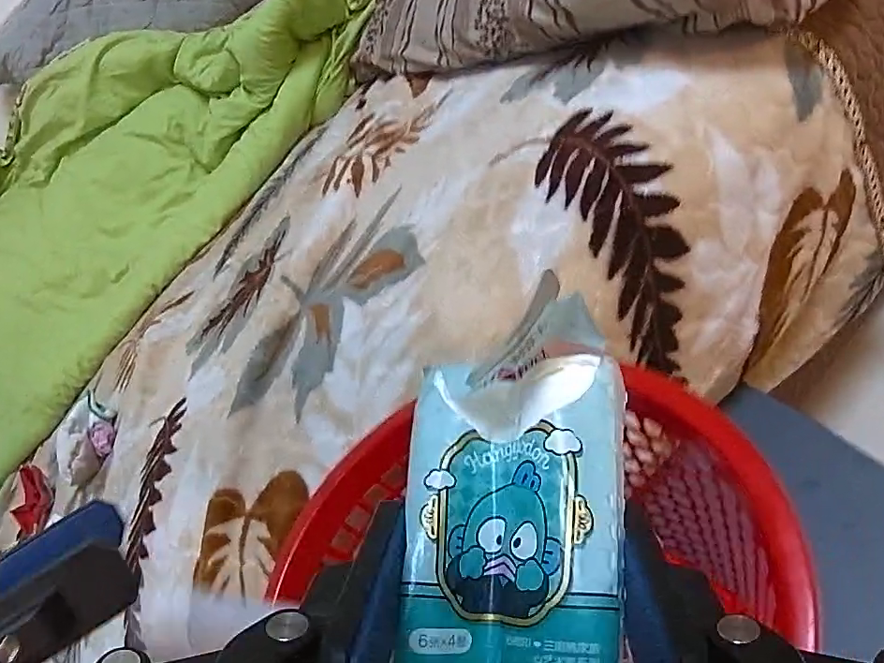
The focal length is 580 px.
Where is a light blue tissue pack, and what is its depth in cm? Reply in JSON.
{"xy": [512, 581], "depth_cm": 9.7}
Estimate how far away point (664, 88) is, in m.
0.29
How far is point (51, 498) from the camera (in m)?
0.49
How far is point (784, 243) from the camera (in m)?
0.30
